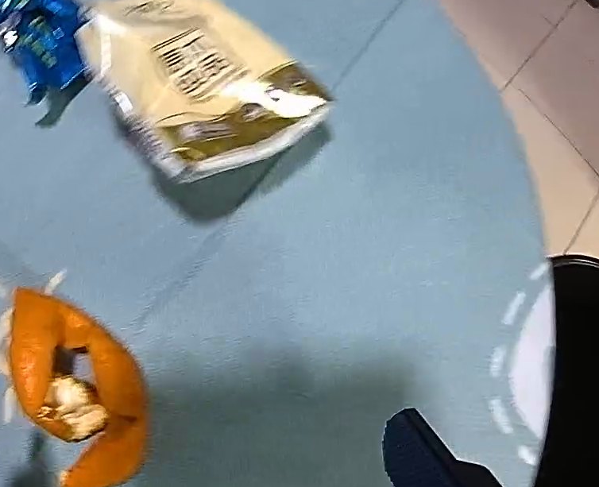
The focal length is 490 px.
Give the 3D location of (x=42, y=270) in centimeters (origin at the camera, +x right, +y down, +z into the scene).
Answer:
(-7.8, 0.8, 13.4)

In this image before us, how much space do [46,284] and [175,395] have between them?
0.171 feet

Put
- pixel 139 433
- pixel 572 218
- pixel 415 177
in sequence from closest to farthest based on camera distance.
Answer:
pixel 139 433
pixel 415 177
pixel 572 218

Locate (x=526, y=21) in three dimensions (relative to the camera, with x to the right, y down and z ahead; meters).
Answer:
(0.569, -0.523, 0.996)

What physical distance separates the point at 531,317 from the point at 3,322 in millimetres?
170

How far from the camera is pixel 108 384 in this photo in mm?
117

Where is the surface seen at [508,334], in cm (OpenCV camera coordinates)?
(6.9, 2.8, 14.7)

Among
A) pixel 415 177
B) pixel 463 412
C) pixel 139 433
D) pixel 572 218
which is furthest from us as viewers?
pixel 572 218

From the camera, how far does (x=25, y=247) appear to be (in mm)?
136

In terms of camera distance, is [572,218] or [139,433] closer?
[139,433]

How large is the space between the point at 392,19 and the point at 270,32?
2.00 inches

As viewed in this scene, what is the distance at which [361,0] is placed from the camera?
18.1cm

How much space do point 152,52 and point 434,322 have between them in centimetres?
11.5

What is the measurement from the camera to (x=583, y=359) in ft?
1.34

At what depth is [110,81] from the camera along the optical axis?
121 millimetres

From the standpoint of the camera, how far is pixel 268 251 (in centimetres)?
14.4

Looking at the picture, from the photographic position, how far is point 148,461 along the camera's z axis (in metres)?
0.12

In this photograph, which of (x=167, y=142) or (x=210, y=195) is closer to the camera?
(x=167, y=142)

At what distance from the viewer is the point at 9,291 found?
0.430 ft

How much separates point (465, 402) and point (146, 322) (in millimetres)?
99

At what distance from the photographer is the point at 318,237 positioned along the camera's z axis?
14.8cm

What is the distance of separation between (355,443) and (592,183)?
0.98 meters

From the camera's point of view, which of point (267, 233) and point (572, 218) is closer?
point (267, 233)
